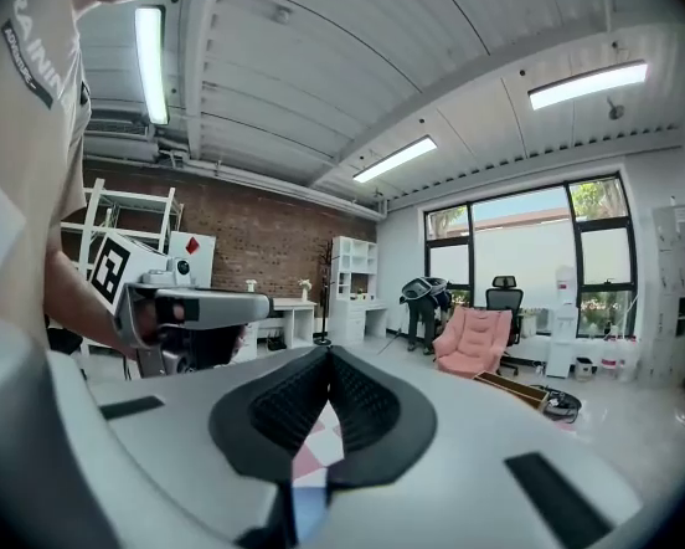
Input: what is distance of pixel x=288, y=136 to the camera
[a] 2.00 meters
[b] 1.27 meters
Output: [a] 2.00 meters
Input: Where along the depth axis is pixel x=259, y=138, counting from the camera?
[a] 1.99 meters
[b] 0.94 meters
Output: [a] 1.99 meters
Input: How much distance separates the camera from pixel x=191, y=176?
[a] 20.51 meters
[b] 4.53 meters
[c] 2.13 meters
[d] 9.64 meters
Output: [c] 2.13 meters
